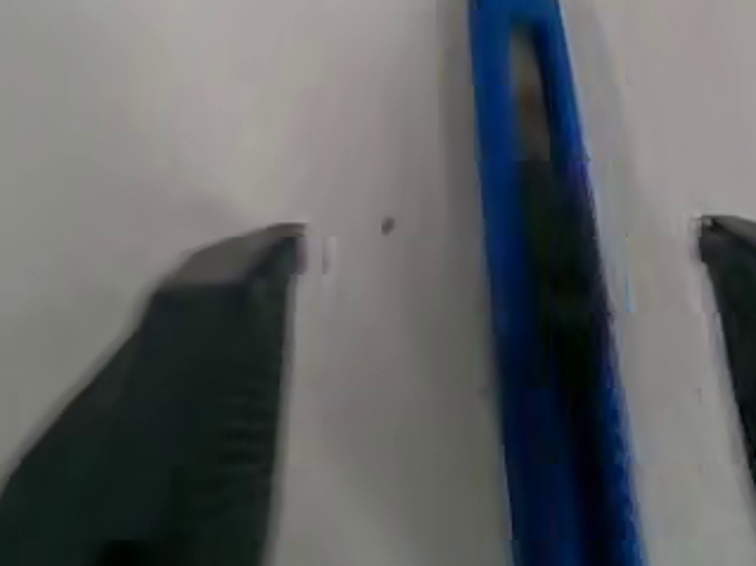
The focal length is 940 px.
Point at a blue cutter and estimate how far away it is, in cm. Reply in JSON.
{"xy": [577, 536], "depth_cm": 10.1}
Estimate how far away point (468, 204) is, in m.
0.124
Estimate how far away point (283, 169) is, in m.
0.126
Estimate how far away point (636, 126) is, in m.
0.127
